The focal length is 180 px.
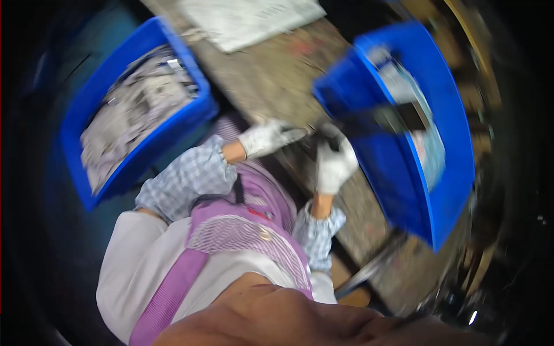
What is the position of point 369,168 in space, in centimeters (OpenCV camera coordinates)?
(23.5, -2.7, 42.1)

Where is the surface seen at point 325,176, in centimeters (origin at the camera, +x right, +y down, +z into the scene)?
(7.5, -0.5, 28.6)

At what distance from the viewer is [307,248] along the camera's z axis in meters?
0.39

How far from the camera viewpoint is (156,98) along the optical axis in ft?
1.23

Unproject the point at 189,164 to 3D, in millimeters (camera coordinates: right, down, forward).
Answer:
(-159, -26, 287)

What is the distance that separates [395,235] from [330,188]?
16.98 inches

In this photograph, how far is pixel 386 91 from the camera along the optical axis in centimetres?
20.1

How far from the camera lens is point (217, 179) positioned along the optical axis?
0.936ft

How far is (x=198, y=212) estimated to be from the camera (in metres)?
0.28

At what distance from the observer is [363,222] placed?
1.562ft

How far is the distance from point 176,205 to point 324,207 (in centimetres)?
27.5

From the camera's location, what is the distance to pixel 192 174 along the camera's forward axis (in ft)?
0.95

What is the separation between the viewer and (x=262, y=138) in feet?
0.96

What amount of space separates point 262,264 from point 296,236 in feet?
0.50

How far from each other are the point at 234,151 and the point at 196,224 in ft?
0.44

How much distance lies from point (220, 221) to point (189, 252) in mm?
78

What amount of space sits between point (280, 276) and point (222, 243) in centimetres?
10.1

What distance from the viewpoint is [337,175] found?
28.1 centimetres
